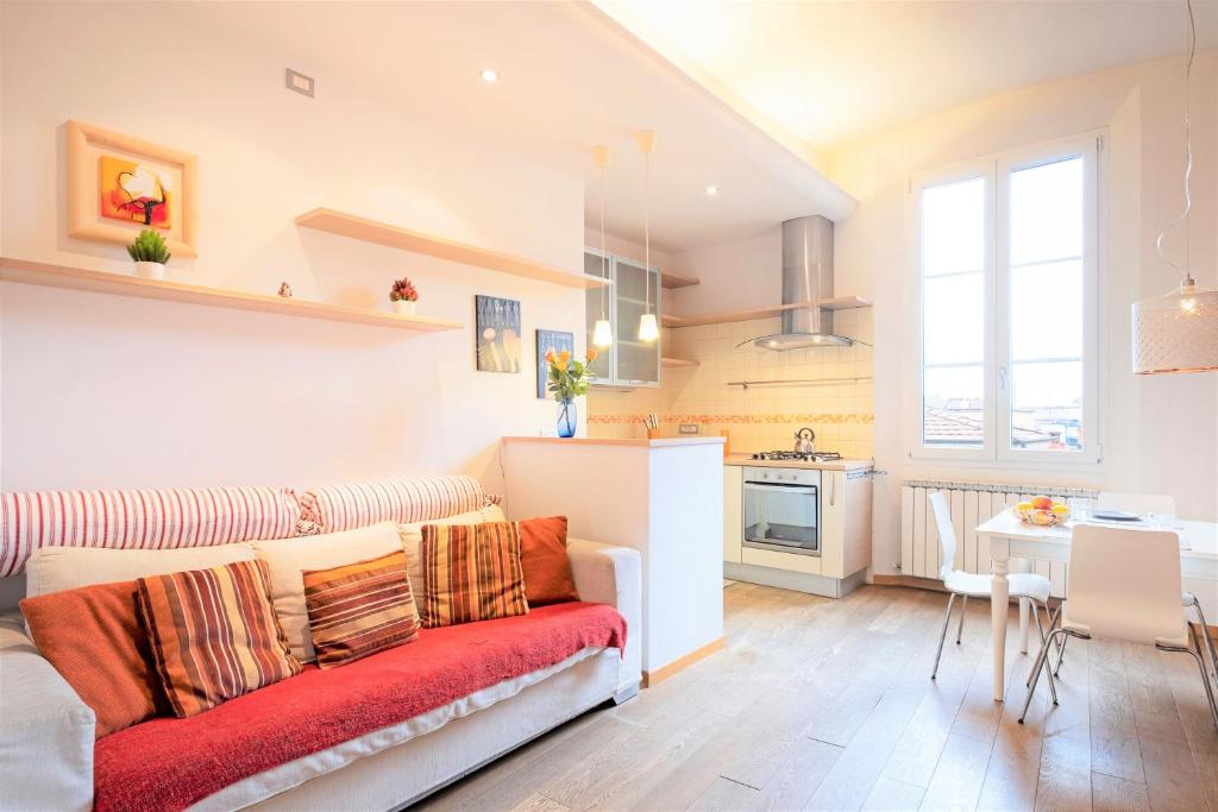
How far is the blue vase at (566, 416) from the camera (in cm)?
328.3
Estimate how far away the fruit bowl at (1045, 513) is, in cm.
269.5
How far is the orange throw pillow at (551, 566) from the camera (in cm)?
266.4
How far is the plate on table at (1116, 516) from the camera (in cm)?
267.0
